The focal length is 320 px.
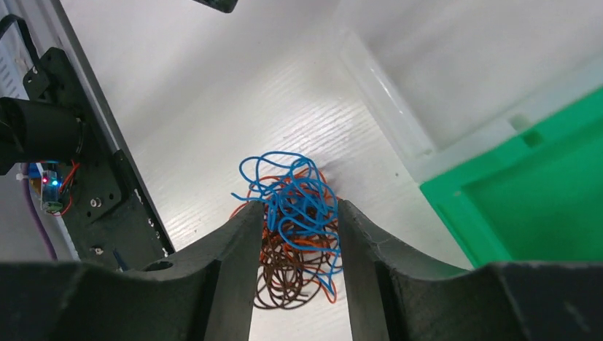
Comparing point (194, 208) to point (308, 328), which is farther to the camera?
point (194, 208)

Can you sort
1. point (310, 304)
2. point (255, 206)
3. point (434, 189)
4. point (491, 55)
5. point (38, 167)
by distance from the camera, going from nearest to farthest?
point (255, 206), point (434, 189), point (491, 55), point (310, 304), point (38, 167)

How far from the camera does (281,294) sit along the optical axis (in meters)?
0.263

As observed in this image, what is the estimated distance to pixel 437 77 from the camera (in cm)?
22.6

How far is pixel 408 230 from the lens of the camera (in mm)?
238

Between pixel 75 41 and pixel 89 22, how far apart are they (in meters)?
0.031

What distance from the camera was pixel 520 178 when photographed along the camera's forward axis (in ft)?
0.691

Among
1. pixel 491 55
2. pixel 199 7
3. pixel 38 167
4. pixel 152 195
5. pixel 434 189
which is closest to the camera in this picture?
pixel 434 189

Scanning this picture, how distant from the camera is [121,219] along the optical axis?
333mm

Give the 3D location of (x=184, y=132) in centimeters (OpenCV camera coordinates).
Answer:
(-11.3, -3.7, 30.5)

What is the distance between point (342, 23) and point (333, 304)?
0.747 feet

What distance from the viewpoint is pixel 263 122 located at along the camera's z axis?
276 millimetres

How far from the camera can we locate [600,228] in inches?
7.75

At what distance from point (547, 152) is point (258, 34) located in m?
0.236

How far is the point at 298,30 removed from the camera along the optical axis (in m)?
0.262

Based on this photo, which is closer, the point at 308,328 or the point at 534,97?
the point at 534,97

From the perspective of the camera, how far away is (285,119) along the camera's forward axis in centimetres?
26.9

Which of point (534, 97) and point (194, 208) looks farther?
point (194, 208)

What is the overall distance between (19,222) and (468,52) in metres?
0.526

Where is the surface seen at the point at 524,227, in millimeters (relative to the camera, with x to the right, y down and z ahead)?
(150, 39, 210)

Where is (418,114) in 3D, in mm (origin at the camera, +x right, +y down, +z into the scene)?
(86, -42, 231)

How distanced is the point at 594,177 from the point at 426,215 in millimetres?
103

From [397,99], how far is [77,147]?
1.068 feet
